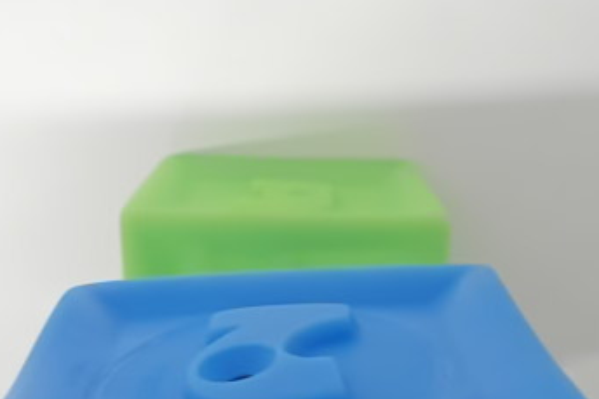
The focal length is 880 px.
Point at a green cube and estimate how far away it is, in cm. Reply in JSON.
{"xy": [284, 216], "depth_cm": 14.2}
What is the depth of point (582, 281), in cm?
19.7
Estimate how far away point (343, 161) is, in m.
0.188
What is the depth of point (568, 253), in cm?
19.5
